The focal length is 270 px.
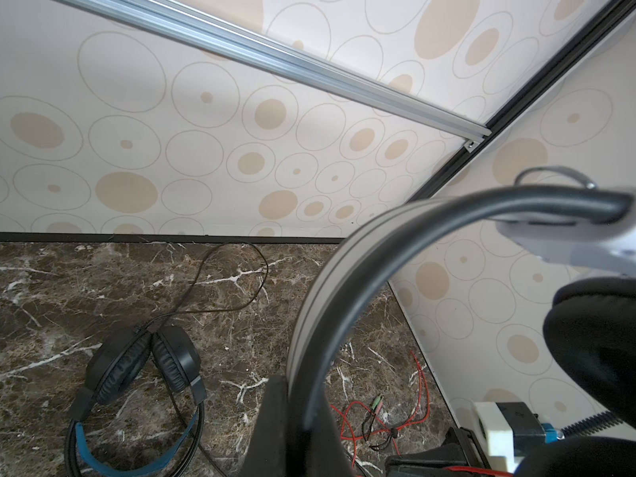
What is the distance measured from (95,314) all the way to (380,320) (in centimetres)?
66.4

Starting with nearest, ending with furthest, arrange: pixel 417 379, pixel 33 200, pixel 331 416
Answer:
pixel 331 416 < pixel 33 200 < pixel 417 379

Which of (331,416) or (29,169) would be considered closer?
(331,416)

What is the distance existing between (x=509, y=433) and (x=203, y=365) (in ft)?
1.491

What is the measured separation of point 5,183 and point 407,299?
38.96 inches

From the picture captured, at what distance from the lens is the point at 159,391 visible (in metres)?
0.431

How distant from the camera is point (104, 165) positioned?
0.432 metres

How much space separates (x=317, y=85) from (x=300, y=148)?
0.149 m

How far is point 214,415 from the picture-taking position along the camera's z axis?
0.454 metres

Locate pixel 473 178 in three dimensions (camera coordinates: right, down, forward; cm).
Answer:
(40.4, -14.8, 74.9)

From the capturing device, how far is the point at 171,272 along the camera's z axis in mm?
547

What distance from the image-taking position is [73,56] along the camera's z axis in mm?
308

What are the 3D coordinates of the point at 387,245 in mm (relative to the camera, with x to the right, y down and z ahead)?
(17, 2, 70)

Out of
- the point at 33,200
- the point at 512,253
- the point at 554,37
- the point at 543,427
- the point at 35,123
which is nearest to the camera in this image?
the point at 543,427

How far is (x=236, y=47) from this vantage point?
344mm

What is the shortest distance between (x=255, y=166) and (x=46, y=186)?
14.54 inches

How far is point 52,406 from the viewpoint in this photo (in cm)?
35.5

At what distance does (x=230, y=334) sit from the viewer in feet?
1.778

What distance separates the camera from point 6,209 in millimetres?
420

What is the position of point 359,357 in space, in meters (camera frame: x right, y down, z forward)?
(0.100, 0.273, 0.673)

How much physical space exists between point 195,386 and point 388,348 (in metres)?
0.498

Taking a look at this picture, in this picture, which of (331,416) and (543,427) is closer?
(331,416)

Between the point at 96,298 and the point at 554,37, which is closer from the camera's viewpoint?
the point at 96,298
